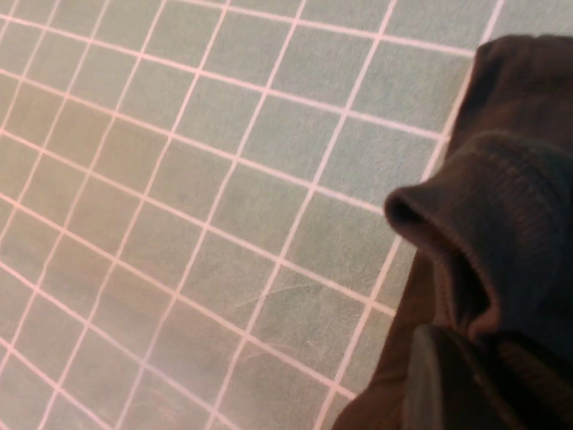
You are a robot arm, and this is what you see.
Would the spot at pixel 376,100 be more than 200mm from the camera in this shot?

yes

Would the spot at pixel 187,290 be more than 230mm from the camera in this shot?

yes

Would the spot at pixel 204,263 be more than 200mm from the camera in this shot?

yes

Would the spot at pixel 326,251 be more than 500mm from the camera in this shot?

no

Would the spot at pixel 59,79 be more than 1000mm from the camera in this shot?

no

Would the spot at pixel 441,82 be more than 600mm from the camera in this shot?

no

